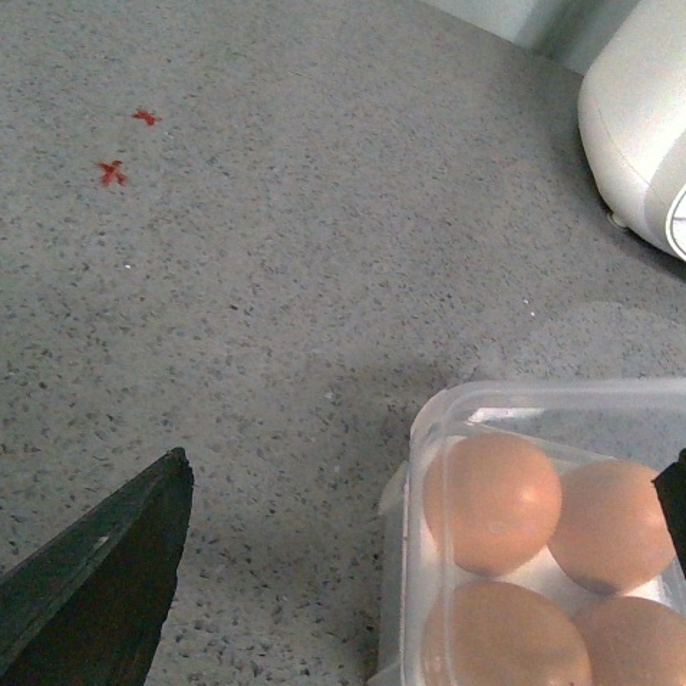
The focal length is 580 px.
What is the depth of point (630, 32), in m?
0.38
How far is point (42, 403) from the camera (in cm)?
18.8
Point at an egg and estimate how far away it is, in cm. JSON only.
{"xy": [491, 488], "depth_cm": 16.3}
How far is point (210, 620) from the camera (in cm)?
17.0
